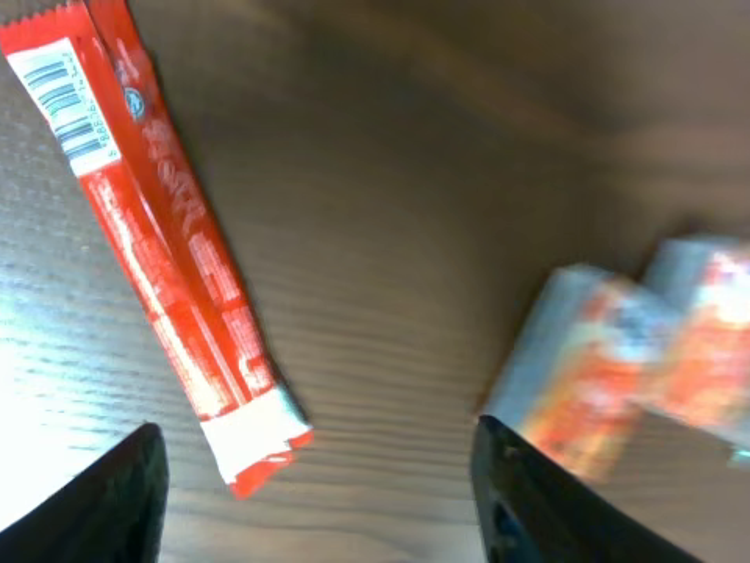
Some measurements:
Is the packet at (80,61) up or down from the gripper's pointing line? up
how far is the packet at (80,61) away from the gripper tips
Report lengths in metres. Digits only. 0.117
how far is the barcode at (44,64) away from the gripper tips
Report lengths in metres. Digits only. 0.119
